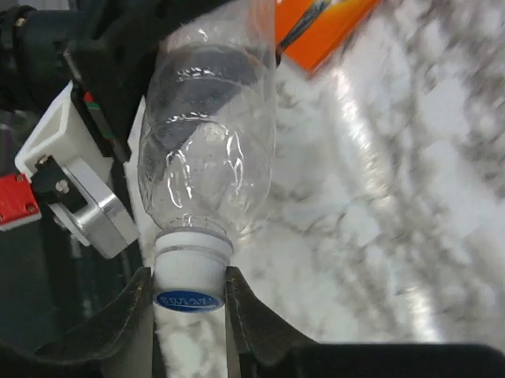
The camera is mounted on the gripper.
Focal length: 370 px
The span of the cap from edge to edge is 1.1 in.
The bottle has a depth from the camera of 5.8 in.
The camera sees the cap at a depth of 5.3 in.
